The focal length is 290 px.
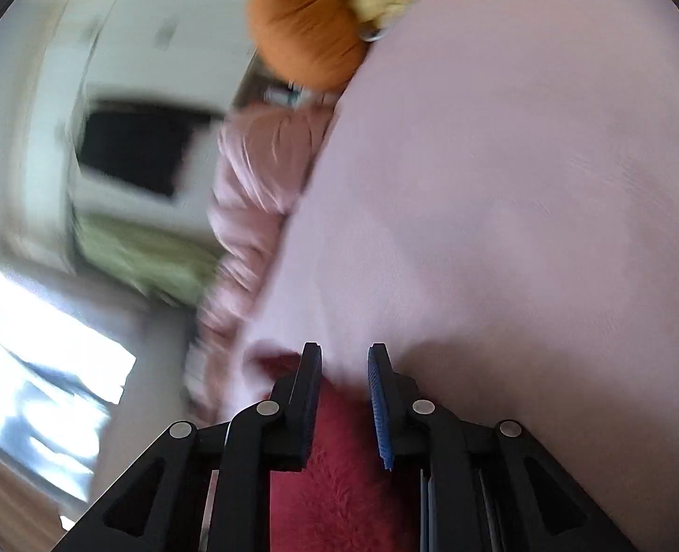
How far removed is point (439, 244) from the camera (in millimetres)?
116

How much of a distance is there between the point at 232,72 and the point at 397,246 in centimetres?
149.5

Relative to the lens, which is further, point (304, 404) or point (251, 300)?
point (251, 300)

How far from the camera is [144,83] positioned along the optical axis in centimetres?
99.0

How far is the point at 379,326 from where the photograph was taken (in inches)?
5.80

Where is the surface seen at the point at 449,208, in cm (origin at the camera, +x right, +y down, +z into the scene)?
(4.7, -2.9, 11.5)

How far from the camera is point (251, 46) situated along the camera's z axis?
1043 millimetres

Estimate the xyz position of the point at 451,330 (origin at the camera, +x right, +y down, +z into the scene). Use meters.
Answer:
(0.040, 0.019, 0.096)

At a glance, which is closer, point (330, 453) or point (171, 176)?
point (330, 453)

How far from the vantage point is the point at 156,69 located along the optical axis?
3.170ft

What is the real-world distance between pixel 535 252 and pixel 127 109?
1.748m

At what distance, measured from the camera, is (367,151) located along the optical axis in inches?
9.61

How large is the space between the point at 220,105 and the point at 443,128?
4.834ft

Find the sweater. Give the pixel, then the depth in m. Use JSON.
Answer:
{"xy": [339, 472], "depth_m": 0.090}

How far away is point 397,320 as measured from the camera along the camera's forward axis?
13.2cm

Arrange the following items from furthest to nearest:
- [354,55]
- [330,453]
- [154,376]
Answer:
[154,376], [354,55], [330,453]

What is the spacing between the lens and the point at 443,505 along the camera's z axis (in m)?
0.042

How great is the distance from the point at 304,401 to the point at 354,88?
485mm
